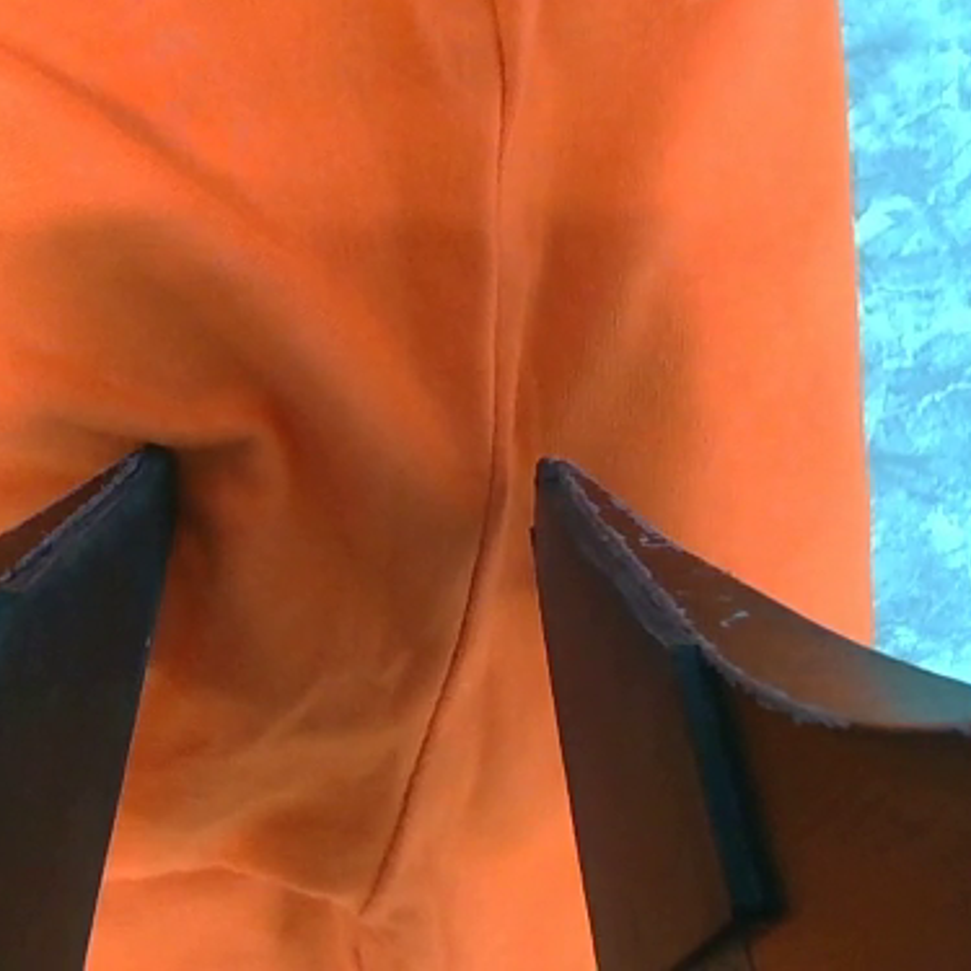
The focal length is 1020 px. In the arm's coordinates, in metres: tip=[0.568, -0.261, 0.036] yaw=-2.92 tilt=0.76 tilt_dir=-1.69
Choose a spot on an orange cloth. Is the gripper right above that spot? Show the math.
Orange cloth: at (322, 110)
Where the gripper would land: (341, 468)
Error right in the picture ≈ -0.002 m
Error up in the picture ≈ 0.053 m
Picture right, in the arm's axes = (cos(yaw), sin(yaw)) = (cos(-2.92), sin(-2.92)) = (-0.976, -0.220)
Picture up, in the arm's axes = (-sin(yaw), cos(yaw)) = (0.220, -0.976)
Move = error right · picture right + error up · picture up = -0.002 · (-0.976, -0.220) + 0.053 · (0.220, -0.976) = (0.014, -0.051) m
New position = tip + move = (0.568, -0.261) + (0.014, -0.051) = (0.582, -0.312) m
Distance to move = √(0.014² + (-0.051)²) = 0.053 m
Lined up (within 0.02 m)? 0.053 ≥ 0.02, so no
